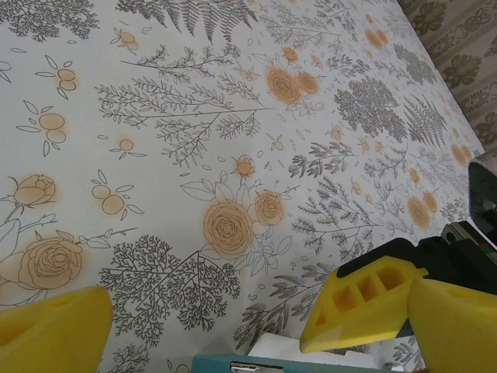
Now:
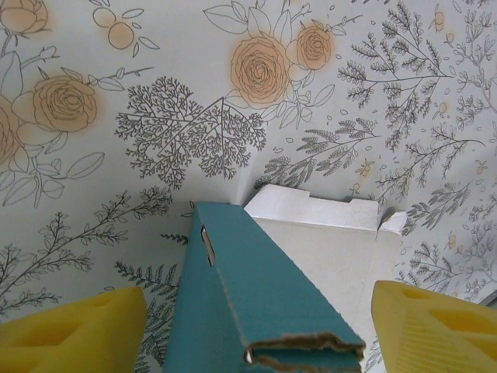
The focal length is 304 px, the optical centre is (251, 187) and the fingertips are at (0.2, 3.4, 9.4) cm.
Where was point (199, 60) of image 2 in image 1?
[177, 221]
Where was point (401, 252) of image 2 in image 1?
out of view
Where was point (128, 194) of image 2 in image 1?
[100, 357]
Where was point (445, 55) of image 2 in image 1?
[370, 210]
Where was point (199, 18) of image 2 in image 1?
[177, 190]
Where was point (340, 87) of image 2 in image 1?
[296, 237]
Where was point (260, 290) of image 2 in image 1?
out of view
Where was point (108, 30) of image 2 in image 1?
[102, 201]
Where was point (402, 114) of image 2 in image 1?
[354, 257]
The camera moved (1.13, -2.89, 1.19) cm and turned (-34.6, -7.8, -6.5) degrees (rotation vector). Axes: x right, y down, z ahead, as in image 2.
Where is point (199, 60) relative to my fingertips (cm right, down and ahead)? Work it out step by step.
Same point in image 1: (177, 221)
Lens distortion: small
Without the rotation = (177, 221) rotated by (34.6, 7.8, 6.5) degrees = (222, 18)
Parallax in y = 18 - 60 = -42 px
Pixels from centre = 18 - 187 = -169 px
Depth = (focal length * move down - pixels from centre * move ahead) / parallax = (304 * (-2.89) - (-169) * 1.19) / (-42) = (-878.56 - (-201.11)) / (-42) = -677.45 / (-42) = 16.1 cm
Right of the camera = (x - centre x) * depth / focal length = (199 - 251) * 16.1 / 304 = -2.8 cm
Down from the camera = (y - centre y) * depth / focal length = (60 - 187) * 16.1 / 304 = -6.7 cm
From the fingertips = (right, down, depth) - fingertips = (-2.8, -6.7, 16.1) - (0.2, 3.4, 9.4) = (-3.0, -10.1, 6.7) cm
Would closing now pinch that exact spot? no
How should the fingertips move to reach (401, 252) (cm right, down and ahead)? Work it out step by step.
Same point in image 1: out of view, so can't triangulate
Depth ~ 26.9 cm
Right of the camera ~ 13.5 cm
Down from the camera ~ 5.8 cm
From the fingertips = (right, down, depth) - fingertips = (13.5, 5.8, 26.9) - (0.2, 3.4, 9.4) = (13.3, 2.4, 17.5) cm
Would closing now pinch that exact spot? no
